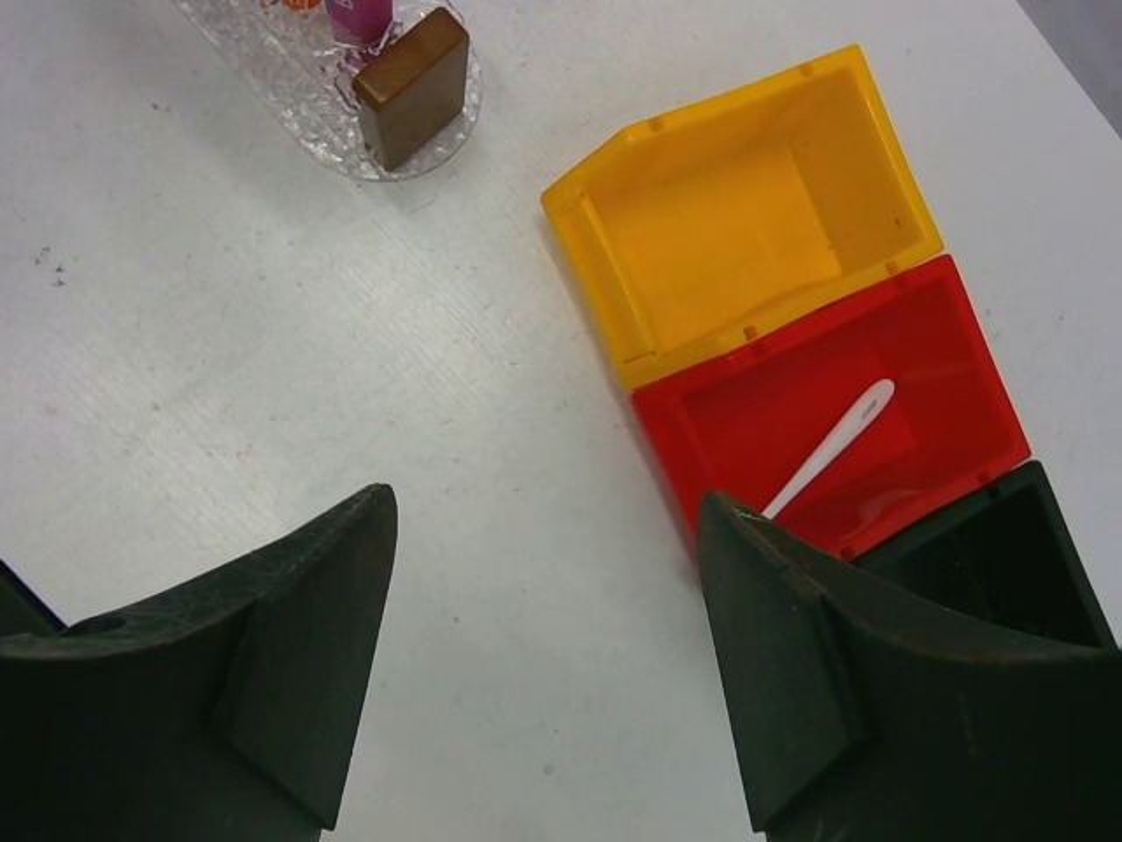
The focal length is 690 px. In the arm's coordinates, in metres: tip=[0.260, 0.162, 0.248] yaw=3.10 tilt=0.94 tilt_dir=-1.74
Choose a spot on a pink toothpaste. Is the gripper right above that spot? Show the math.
Pink toothpaste: at (360, 34)
Where the gripper would land: (476, 478)
Error right in the image: about -0.062 m
Error up in the image: about 0.210 m
Image right, in the arm's axes = (cos(yaw), sin(yaw)) = (cos(3.10), sin(3.10)) = (-0.999, 0.042)
Image up, in the arm's axes = (-sin(yaw), cos(yaw)) = (-0.042, -0.999)
Move = error right * image right + error up * image up = -0.062 * (-0.999, 0.042) + 0.210 * (-0.042, -0.999) = (0.053, -0.212) m
New position = tip + move = (0.260, 0.162) + (0.053, -0.212) = (0.313, -0.050) m
Distance to move = sqrt(0.053^2 + (-0.212)^2) = 0.219 m
Lined up (within 0.02 m)? 0.219 >= 0.02, so no
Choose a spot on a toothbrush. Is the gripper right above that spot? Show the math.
Toothbrush: at (873, 399)
Where the gripper would land: (476, 478)
Error right in the image: about 0.239 m
Error up in the image: about 0.049 m
Image right, in the arm's axes = (cos(yaw), sin(yaw)) = (cos(3.10), sin(3.10)) = (-0.999, 0.042)
Image up, in the arm's axes = (-sin(yaw), cos(yaw)) = (-0.042, -0.999)
Move = error right * image right + error up * image up = 0.239 * (-0.999, 0.042) + 0.049 * (-0.042, -0.999) = (-0.241, -0.039) m
New position = tip + move = (0.260, 0.162) + (-0.241, -0.039) = (0.019, 0.123) m
Distance to move = sqrt((-0.241)^2 + (-0.039)^2) = 0.244 m
Lined up (within 0.02 m)? 0.244 >= 0.02, so no
